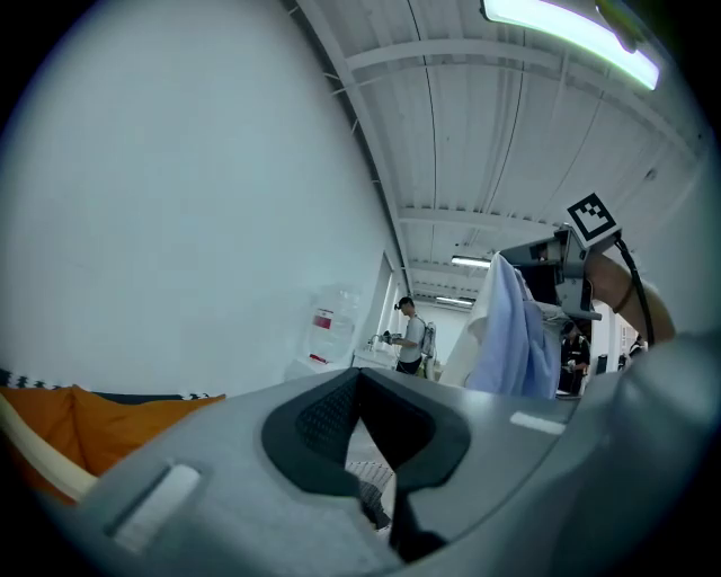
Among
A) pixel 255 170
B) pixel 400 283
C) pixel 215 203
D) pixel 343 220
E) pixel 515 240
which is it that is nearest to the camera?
pixel 215 203

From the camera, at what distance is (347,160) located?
1.293 metres

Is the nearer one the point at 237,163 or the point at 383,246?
the point at 237,163

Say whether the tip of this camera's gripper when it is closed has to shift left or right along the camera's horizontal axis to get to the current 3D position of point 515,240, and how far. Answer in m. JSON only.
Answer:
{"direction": "right", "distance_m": 2.561}

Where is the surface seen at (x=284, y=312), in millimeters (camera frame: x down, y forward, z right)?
(160, 945, -433)

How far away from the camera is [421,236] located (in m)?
2.997

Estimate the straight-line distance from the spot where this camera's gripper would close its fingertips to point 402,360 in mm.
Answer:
2340

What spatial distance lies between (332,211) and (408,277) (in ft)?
12.675

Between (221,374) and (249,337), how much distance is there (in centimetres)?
22.1

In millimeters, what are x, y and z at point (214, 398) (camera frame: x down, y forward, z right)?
(414, 444, -526)

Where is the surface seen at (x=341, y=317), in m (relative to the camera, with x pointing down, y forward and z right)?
(0.183, 0.963, -0.096)

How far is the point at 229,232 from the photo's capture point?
0.586m

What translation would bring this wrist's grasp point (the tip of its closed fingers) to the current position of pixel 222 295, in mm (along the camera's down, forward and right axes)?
(-10, 488, -571)

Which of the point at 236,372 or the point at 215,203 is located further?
the point at 236,372

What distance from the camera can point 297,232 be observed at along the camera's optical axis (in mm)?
952

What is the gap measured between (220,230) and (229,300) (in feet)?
0.961

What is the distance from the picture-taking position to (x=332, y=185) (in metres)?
1.181

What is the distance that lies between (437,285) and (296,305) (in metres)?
5.093

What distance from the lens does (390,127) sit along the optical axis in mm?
1287

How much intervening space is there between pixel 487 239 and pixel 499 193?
104.2 cm

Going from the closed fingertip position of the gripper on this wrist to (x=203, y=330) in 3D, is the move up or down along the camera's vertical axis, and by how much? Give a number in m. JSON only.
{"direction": "down", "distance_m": 0.127}

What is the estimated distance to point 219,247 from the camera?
557 millimetres

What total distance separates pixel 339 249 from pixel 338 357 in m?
0.859

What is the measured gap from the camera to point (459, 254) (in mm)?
3194

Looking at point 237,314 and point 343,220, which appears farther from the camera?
point 343,220

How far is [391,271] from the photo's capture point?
4.065 meters

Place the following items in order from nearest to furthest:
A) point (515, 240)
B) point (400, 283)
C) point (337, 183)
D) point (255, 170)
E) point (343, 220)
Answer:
point (255, 170), point (337, 183), point (343, 220), point (515, 240), point (400, 283)
